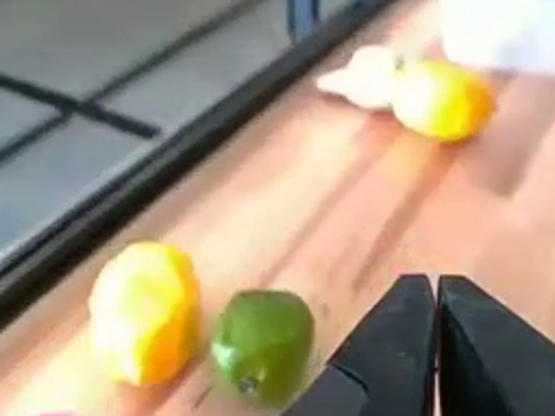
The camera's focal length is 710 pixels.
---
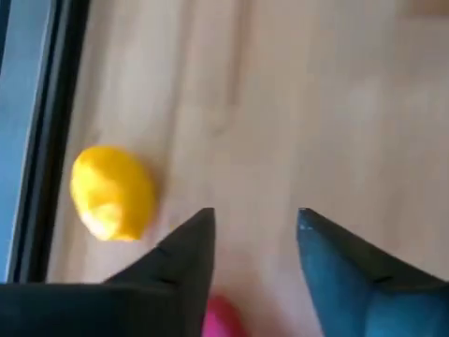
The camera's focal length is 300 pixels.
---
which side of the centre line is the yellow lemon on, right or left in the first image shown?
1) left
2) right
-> 1)
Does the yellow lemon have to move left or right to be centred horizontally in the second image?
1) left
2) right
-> 2)
